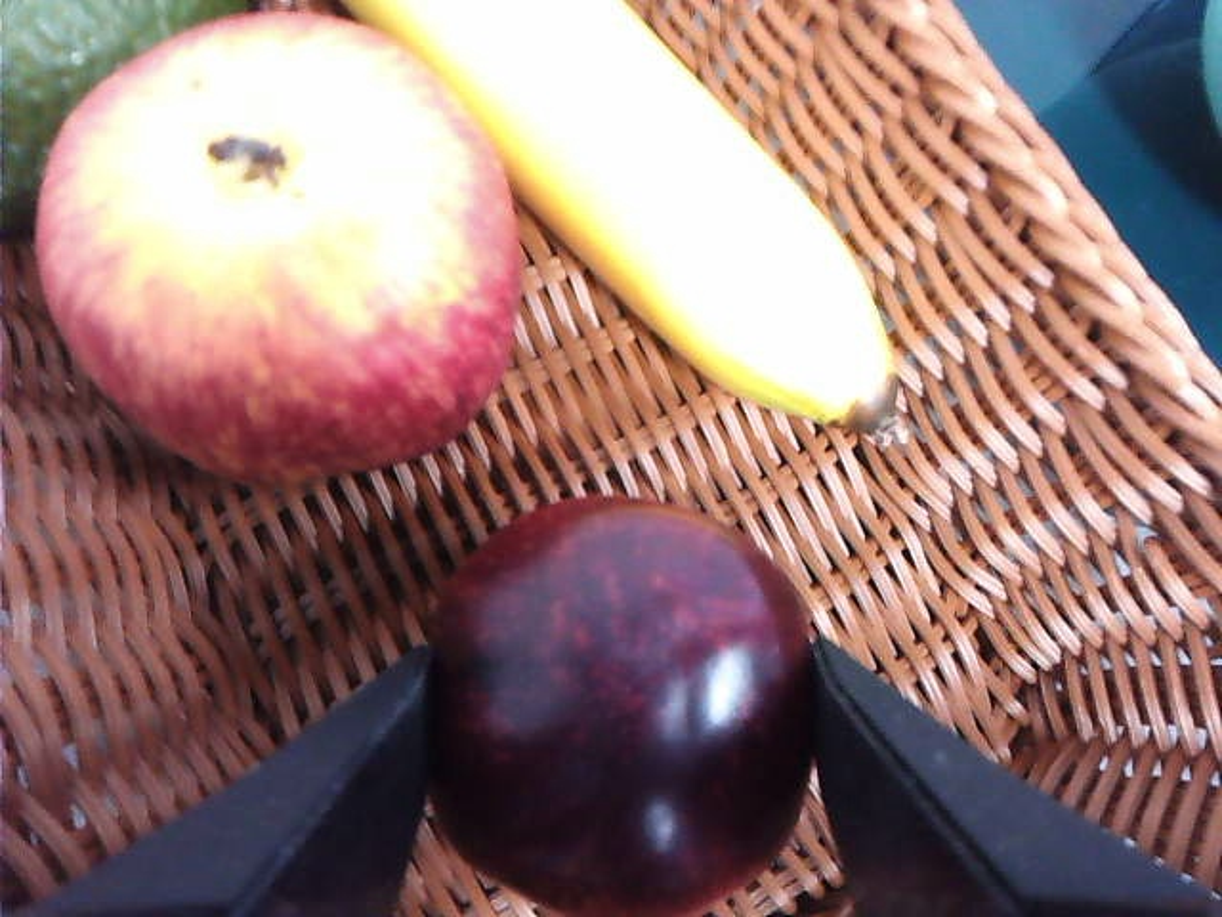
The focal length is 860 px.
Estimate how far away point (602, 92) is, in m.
0.157
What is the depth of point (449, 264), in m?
0.125
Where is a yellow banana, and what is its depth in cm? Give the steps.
Position in the image: (650, 193)
Endpoints: (573, 253), (725, 109)
Size in pixels = sqrt((725 - 573)^2 + (253 - 109)^2) = 209 px
Real size: about 3.9 cm
Distance = focal length * real size / size in pixels = 860 * 3.9 / 209 = 16.0 cm
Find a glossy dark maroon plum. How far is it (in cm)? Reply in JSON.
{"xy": [621, 698], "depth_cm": 9.9}
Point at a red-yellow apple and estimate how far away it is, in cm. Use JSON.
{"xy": [279, 237], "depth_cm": 11.5}
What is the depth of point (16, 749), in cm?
11.5
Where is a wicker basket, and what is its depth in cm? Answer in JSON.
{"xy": [1032, 402], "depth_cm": 15.3}
